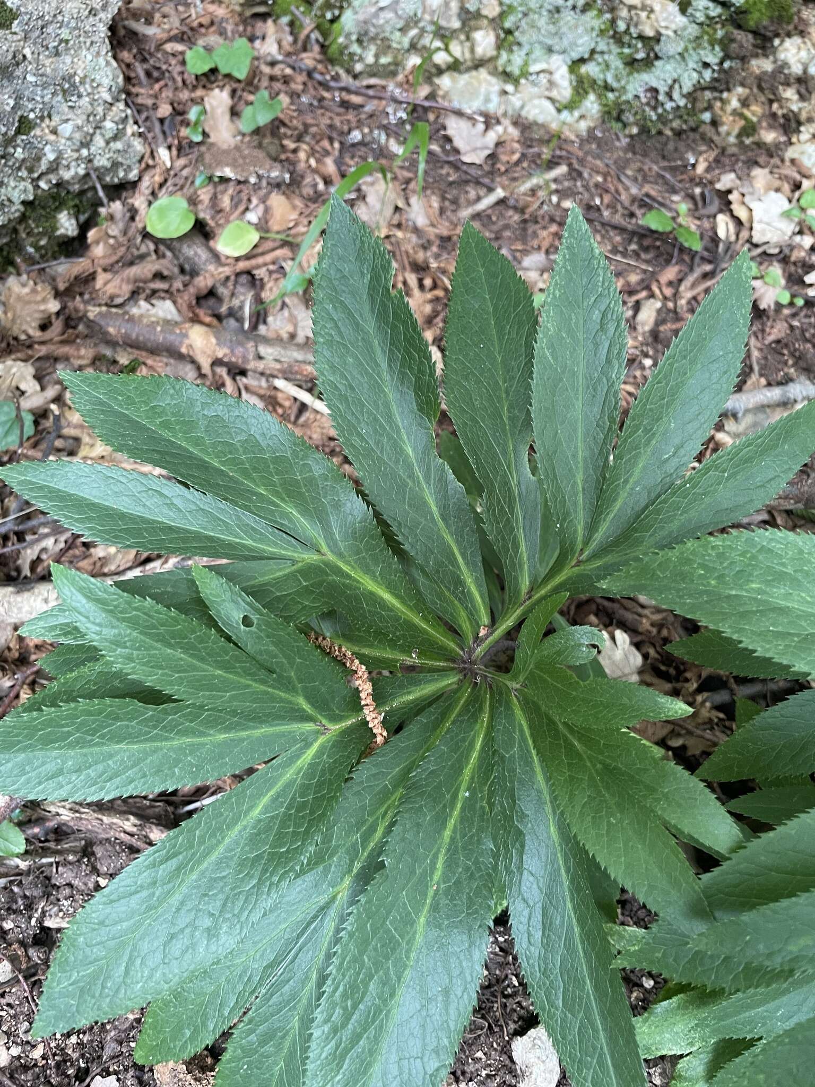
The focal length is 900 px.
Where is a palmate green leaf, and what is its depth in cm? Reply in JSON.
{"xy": [392, 413], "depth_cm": 29.5}
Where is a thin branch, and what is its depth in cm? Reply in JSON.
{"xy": [371, 89], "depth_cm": 47.1}
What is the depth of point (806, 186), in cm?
45.4
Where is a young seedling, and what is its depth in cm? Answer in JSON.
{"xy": [222, 59], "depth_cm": 46.7}
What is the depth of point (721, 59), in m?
0.461
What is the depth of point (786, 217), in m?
0.451
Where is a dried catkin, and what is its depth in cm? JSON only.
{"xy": [360, 684], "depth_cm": 29.4}
